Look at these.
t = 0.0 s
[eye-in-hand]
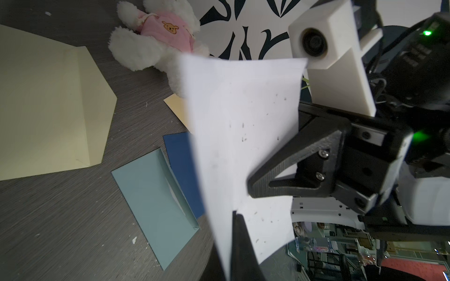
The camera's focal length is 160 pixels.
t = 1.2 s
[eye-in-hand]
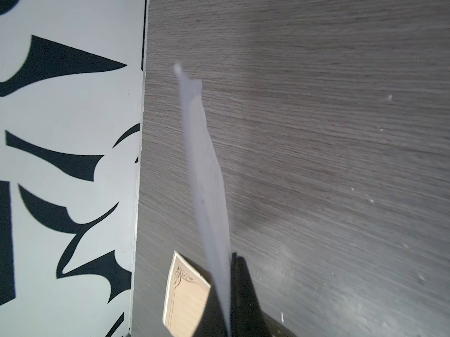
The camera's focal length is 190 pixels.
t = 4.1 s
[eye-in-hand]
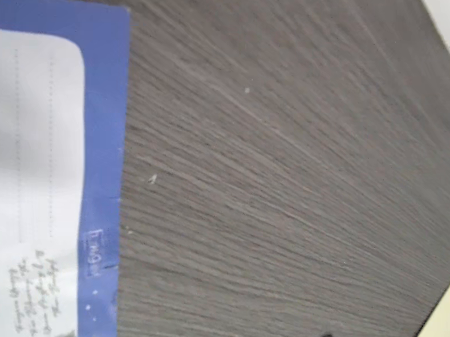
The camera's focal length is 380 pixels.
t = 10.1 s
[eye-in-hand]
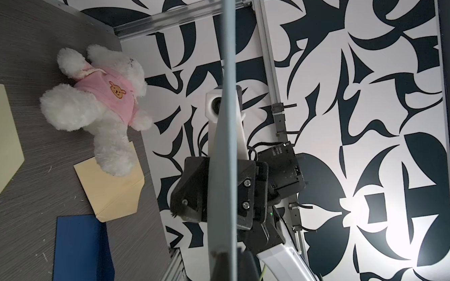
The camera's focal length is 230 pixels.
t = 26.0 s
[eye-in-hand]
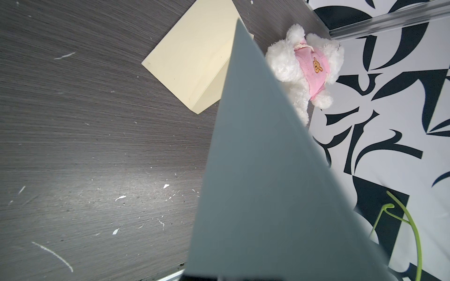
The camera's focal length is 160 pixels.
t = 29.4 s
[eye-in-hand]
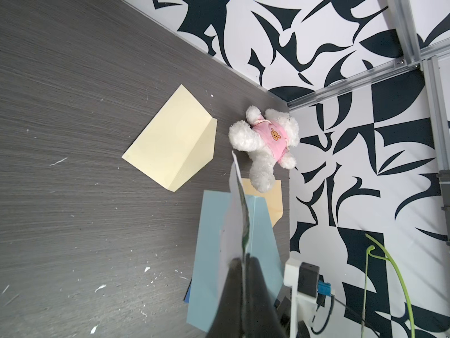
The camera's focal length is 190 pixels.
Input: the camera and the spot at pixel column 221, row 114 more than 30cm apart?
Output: yes
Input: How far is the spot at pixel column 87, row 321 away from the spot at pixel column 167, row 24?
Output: About 59.8cm, straight-line.
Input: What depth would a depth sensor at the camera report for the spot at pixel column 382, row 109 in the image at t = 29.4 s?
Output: Maybe 57.5cm.
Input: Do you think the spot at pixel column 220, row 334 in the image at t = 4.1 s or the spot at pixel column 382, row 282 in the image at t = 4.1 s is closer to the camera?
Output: I'd say the spot at pixel column 220, row 334 in the image at t = 4.1 s.
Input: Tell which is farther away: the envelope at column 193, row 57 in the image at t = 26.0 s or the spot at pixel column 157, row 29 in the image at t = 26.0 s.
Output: My answer is the envelope at column 193, row 57 in the image at t = 26.0 s.
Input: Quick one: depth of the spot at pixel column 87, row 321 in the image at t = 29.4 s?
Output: Estimated at 34.1cm.
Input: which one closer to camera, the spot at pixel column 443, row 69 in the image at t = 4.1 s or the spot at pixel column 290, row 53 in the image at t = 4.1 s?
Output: The spot at pixel column 290, row 53 in the image at t = 4.1 s is closer to the camera.
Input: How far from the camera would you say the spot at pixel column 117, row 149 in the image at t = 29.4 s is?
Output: 38.2cm, roughly.
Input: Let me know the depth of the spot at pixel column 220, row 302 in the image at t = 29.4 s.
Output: Its depth is about 6.8cm.
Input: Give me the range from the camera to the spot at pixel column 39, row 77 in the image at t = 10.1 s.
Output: Approximately 42.1cm.
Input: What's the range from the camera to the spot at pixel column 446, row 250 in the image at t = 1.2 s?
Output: It's about 12.4cm away.
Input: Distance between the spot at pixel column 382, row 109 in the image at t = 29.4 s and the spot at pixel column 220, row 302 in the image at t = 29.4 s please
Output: roughly 76.5cm
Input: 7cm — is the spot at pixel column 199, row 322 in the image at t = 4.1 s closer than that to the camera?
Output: no
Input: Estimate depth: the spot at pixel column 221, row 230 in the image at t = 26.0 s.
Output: I'd estimate 8.2cm.
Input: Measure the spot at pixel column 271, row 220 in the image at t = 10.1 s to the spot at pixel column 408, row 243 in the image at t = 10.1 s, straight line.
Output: Looks like 68.9cm.
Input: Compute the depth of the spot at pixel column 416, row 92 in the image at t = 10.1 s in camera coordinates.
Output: Looks like 66.9cm.
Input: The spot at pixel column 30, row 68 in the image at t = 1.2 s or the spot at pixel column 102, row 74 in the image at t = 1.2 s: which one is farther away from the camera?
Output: The spot at pixel column 102, row 74 in the image at t = 1.2 s is the more distant one.
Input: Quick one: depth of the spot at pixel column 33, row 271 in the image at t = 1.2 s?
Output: I'd estimate 28.9cm.
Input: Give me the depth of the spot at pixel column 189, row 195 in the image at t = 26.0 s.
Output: It's roughly 35.2cm from the lens.
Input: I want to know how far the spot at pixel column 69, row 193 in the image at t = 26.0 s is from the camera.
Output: Roughly 23.1cm from the viewpoint.
